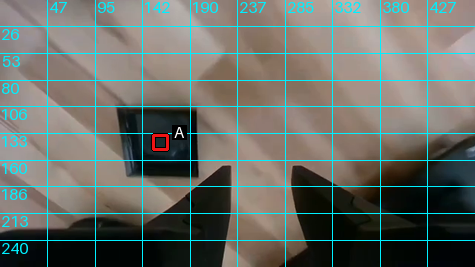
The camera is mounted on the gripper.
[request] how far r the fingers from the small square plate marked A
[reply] Roughly 13.6 centimeters.
